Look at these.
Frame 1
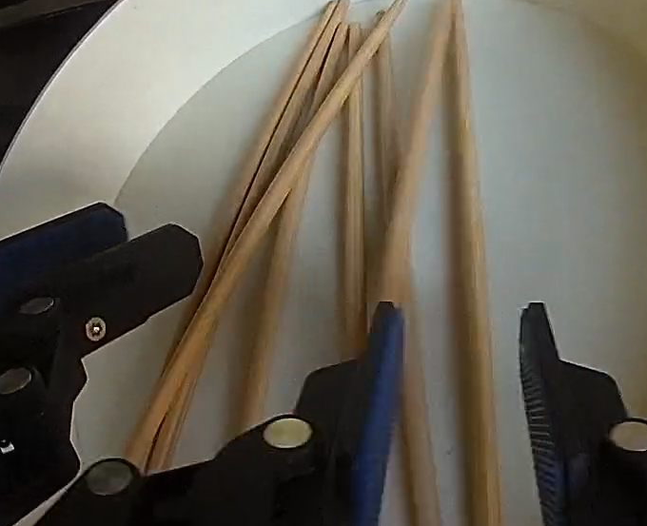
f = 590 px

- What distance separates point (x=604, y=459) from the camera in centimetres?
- roughly 7 cm
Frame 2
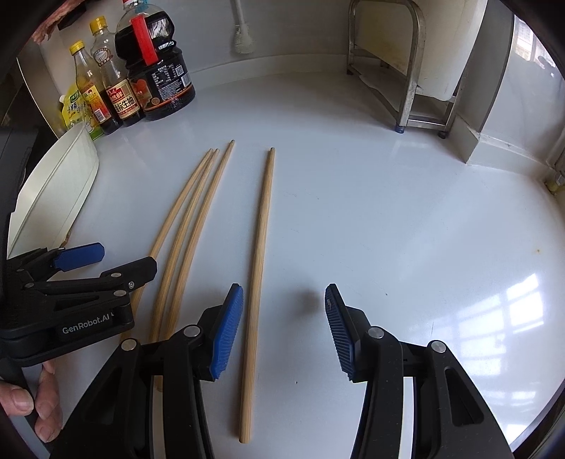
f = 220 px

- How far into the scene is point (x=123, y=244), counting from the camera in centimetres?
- roughly 16 cm
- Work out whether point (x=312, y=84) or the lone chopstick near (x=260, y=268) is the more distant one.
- point (x=312, y=84)
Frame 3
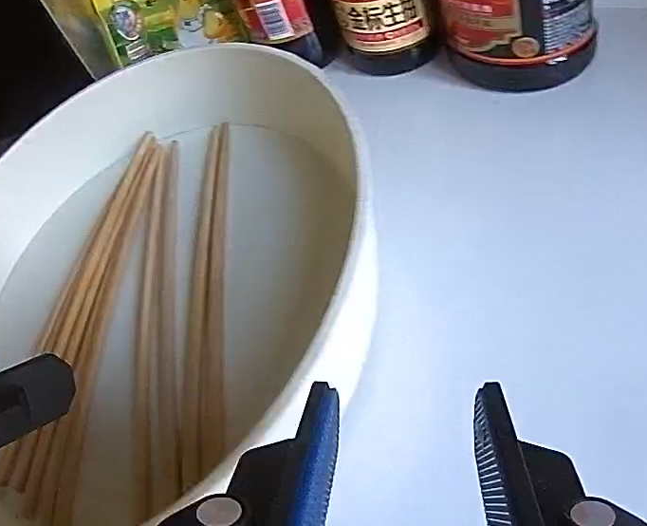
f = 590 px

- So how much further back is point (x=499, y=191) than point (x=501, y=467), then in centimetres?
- roughly 21 cm
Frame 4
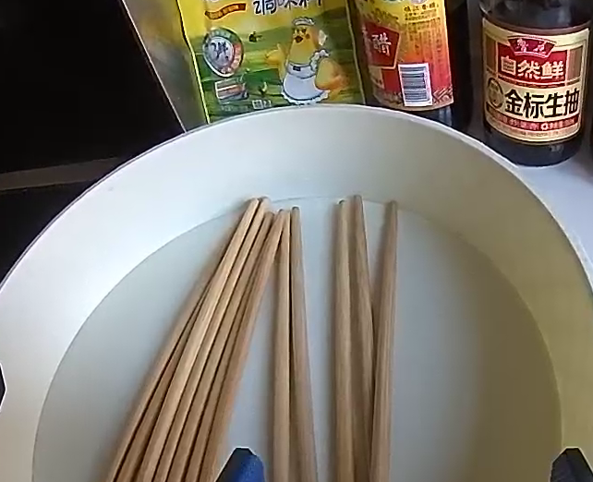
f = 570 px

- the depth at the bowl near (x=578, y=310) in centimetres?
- roughly 18 cm
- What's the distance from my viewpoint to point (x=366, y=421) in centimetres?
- roughly 22 cm
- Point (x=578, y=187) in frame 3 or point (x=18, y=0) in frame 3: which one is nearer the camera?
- point (x=578, y=187) in frame 3
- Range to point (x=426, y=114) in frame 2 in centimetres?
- roughly 19 cm
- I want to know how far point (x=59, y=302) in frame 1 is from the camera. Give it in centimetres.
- roughly 11 cm
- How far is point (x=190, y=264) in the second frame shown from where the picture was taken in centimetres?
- roughly 15 cm
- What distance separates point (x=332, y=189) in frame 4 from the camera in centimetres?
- roughly 31 cm
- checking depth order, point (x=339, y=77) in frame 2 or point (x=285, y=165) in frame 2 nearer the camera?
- point (x=285, y=165) in frame 2
